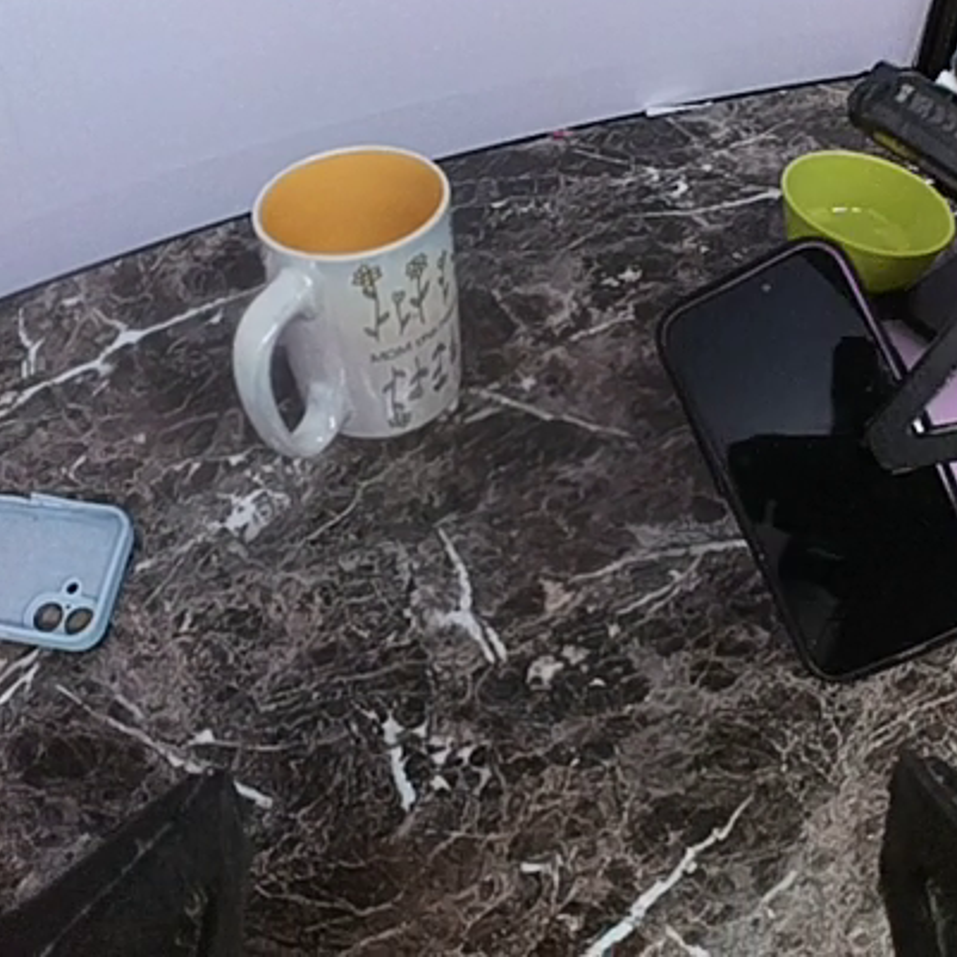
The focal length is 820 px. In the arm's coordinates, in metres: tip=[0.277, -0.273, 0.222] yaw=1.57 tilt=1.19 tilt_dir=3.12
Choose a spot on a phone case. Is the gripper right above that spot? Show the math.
Phone case: at (20, 569)
Going straight down, the gripper lands at: (533, 954)
Offset right in the picture ≈ -0.252 m
Offset up in the picture ≈ 0.145 m
Picture right, in the arm's axes = (cos(yaw), sin(yaw)) = (cos(1.57), sin(1.57)) = (0.001, 1.000)
Picture up, in the arm's axes = (-sin(yaw), cos(yaw)) = (-1.000, 0.001)
Move = offset right * picture right + offset up * picture up = -0.252 * (0.001, 1.000) + 0.145 * (-1.000, 0.001) = (-0.145, -0.252) m
New position = tip + move = (0.277, -0.273) + (-0.145, -0.252) = (0.132, -0.525) m
Length of the move = sqrt((-0.145)^2 + (-0.252)^2) = 0.291 m
Lined up (within 0.02 m)? 0.291 >= 0.02, so no
